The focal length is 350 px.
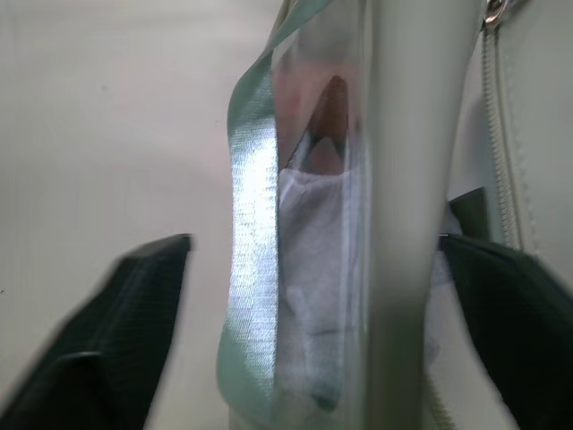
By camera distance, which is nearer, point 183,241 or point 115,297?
point 115,297

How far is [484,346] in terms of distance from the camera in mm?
79

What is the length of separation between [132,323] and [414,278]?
6.1 cm

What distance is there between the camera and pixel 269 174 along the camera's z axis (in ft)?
0.419

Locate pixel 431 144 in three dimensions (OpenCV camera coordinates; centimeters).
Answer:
(3.3, -1.6, 7.9)

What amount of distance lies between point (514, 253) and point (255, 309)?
7.5cm

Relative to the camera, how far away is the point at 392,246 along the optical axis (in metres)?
0.081

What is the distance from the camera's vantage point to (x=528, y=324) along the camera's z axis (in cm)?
6.7

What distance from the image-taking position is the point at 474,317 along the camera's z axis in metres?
0.082

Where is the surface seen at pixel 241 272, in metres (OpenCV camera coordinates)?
(-0.014, 0.020, 0.120)

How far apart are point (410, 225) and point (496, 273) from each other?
20mm

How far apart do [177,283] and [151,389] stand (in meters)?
0.025

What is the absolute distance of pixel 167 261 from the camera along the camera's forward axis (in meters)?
0.082

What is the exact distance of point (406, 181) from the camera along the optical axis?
0.081 metres

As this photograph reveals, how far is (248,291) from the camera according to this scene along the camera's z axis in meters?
0.118

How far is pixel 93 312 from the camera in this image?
2.47 inches

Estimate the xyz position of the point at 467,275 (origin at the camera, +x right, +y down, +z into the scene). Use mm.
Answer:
(43, 14, 82)

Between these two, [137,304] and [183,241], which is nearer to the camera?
[137,304]
